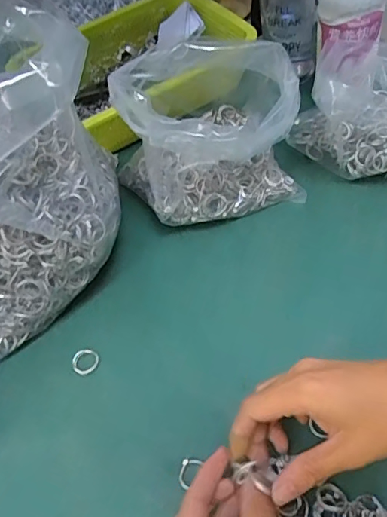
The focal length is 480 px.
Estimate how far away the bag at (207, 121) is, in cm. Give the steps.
Endpoints: (109, 100), (300, 100)
Actual span ≈ 18.1 cm
Apparent span = 300 - 109 = 191 px
Distance from the camera = focal length · actual span / apparent span = 480 · 18.1 / 191 = 45.5 cm
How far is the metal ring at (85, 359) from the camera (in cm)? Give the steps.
Endpoints: (71, 362), (99, 362)
Actual span ≈ 2.4 cm
Apparent span = 99 - 71 = 28 px
Distance from the camera = focal length · actual span / apparent span = 480 · 2.4 / 28 = 41.1 cm
